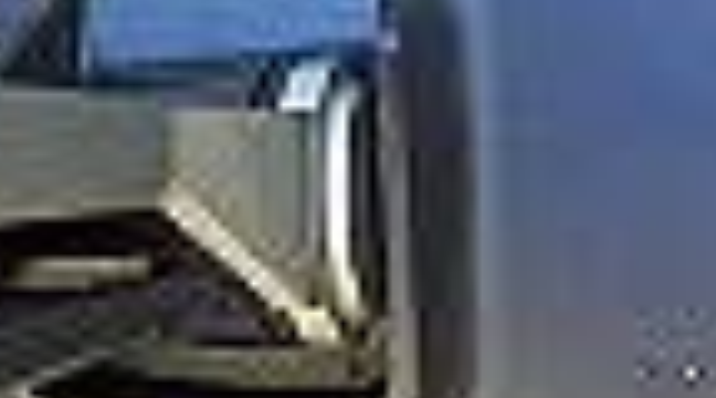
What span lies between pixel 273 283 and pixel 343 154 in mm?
64

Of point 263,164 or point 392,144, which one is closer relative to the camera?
point 263,164

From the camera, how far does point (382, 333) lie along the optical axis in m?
0.391

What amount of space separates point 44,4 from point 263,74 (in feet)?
0.573

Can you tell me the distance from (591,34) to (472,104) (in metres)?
0.055

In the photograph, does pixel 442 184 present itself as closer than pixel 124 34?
Yes

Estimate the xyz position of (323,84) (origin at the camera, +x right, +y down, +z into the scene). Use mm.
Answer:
(-15, -48, 379)

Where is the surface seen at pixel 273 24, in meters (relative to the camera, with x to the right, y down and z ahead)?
(-0.042, -0.087, 0.442)

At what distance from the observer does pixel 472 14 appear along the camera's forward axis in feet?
1.315

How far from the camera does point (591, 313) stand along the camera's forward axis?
0.390 metres

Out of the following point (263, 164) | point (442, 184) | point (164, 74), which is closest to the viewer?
point (263, 164)

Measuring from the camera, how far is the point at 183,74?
1.526 feet

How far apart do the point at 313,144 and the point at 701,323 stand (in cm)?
16.6

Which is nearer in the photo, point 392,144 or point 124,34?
point 392,144

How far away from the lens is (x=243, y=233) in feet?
1.048

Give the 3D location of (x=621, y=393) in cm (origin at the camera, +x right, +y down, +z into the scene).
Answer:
(10.2, 7.7, 38.9)

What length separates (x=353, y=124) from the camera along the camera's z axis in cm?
38.0

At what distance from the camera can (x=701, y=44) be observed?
386 mm

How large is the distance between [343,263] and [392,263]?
1.19 inches

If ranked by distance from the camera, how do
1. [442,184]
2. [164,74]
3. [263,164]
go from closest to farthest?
[263,164] → [442,184] → [164,74]

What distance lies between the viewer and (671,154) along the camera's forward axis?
1.269ft

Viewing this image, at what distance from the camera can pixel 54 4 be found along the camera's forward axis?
19.38 inches

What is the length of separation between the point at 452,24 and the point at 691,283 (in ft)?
0.463
